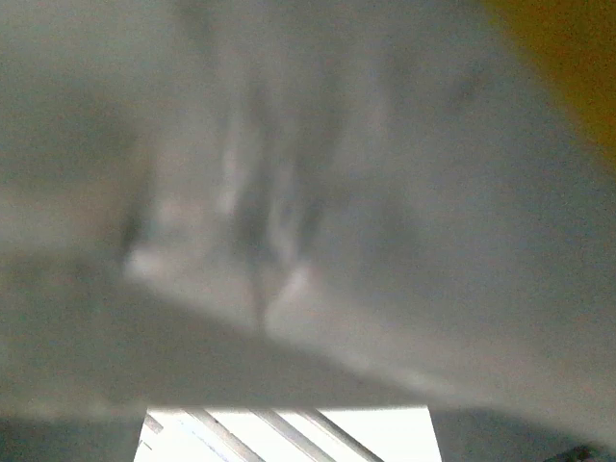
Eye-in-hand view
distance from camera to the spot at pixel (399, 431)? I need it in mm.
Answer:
233 millimeters
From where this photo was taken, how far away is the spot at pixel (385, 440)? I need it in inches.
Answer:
9.2 inches
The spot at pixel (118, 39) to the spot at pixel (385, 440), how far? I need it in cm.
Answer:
24.3 centimeters
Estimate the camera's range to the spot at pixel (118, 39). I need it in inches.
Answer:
6.7 inches
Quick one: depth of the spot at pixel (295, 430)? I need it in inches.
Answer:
9.8 inches
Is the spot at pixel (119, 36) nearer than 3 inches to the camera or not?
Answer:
nope
